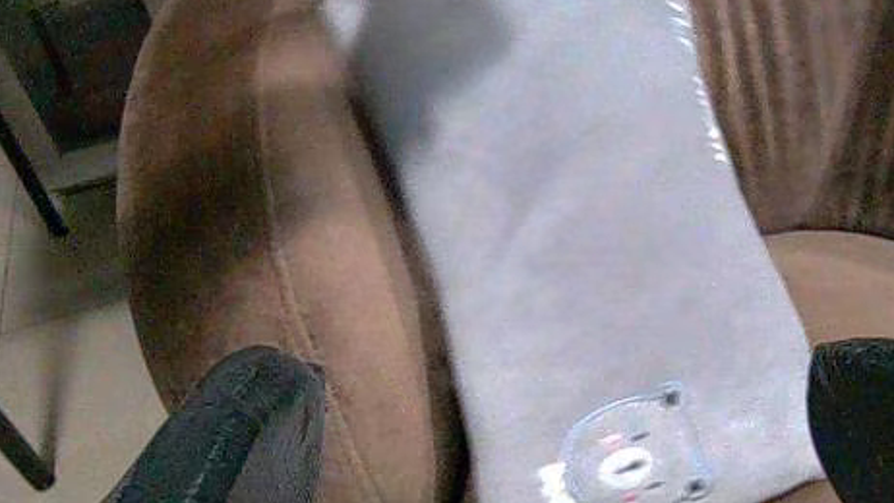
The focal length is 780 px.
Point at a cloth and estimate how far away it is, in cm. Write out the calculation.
Pixel: (629, 347)
Edge pixels: (438, 284), (739, 196)
Span in the image = sqrt((739 - 438)^2 + (284 - 196)^2) = 314 px
True span: about 21.0 cm
Distance = focal length * true span / span in the image = 780 * 21.0 / 314 = 52.2 cm
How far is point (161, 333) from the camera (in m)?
0.46
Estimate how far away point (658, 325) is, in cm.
49.1
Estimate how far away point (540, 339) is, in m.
0.48
